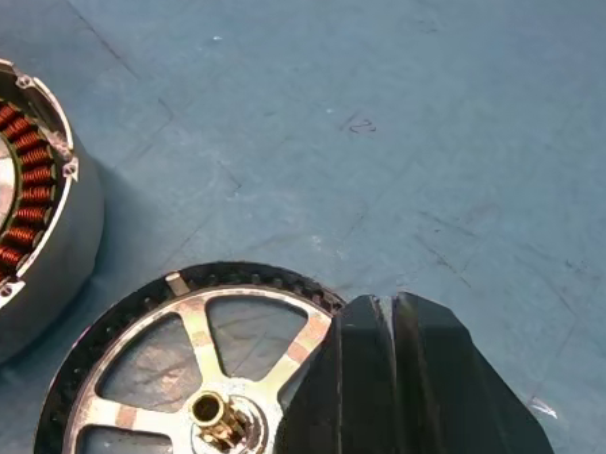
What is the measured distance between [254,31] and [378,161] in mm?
74

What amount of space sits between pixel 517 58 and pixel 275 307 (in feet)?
0.46

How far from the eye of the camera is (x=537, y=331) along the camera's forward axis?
16.2 centimetres

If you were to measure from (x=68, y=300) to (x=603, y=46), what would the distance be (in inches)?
8.74

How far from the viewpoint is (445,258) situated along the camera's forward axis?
0.563 feet

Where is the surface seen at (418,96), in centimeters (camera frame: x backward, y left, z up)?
(-20.3, -4.4, 4.9)

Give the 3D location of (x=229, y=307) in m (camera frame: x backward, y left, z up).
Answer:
(-0.160, 0.022, -0.024)

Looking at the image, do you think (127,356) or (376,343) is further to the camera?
(127,356)

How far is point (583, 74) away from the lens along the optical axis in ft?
0.69

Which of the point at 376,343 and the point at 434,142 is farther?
the point at 434,142

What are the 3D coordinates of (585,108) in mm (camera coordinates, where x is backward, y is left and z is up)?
(-202, -108, 45)

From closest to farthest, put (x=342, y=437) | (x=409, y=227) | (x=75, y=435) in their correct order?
1. (x=342, y=437)
2. (x=75, y=435)
3. (x=409, y=227)

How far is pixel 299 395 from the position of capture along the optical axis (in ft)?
0.23

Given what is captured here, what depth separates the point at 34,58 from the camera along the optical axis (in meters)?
0.20

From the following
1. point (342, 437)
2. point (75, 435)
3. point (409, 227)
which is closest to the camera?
point (342, 437)

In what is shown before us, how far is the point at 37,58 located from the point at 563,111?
0.20 metres

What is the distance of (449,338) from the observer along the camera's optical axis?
0.246ft

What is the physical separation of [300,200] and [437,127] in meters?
0.06

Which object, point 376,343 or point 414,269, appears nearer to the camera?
point 376,343

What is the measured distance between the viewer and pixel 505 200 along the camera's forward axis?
0.597ft

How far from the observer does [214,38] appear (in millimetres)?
212

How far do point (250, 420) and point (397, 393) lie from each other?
77mm

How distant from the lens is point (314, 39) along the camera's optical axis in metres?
0.21
